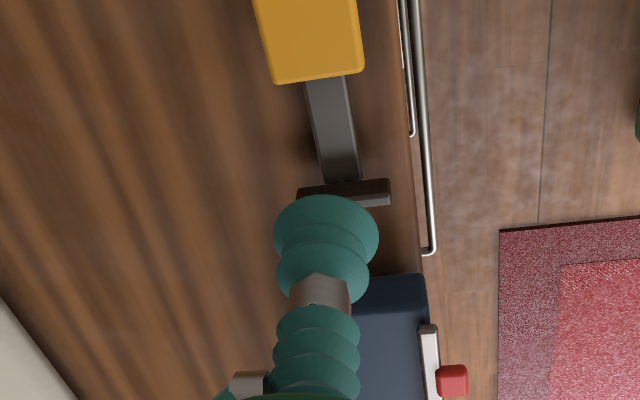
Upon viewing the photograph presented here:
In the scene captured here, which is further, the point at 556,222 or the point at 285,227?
the point at 556,222

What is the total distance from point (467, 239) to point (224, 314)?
4.179 feet

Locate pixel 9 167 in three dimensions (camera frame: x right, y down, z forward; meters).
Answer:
(-0.213, -0.022, 0.364)

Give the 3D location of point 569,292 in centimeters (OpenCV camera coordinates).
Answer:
(78.6, 29.2, 167.2)

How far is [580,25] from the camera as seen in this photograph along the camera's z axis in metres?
1.212

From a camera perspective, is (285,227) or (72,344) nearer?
(285,227)

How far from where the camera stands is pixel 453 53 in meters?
1.268

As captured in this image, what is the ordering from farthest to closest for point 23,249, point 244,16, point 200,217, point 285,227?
point 23,249 > point 200,217 > point 244,16 > point 285,227

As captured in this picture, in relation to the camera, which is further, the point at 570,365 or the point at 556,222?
the point at 570,365

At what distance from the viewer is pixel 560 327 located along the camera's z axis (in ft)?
5.800

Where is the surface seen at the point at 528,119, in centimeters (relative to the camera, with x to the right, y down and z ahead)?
(53.3, -20.6, 135.7)

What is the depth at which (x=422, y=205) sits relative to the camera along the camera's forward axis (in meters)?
1.536

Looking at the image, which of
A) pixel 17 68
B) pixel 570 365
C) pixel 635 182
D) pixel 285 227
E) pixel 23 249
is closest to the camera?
pixel 285 227

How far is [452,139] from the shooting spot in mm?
1404

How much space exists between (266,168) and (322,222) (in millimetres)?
240

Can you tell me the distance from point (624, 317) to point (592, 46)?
3.122 ft

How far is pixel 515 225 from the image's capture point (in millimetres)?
1558

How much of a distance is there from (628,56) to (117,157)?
1.278 metres

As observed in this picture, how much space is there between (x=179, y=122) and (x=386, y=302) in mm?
178

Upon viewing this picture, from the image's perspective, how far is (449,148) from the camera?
1.421 meters

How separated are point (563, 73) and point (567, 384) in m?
1.225

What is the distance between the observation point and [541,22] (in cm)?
121.4

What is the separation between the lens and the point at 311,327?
0.096 meters
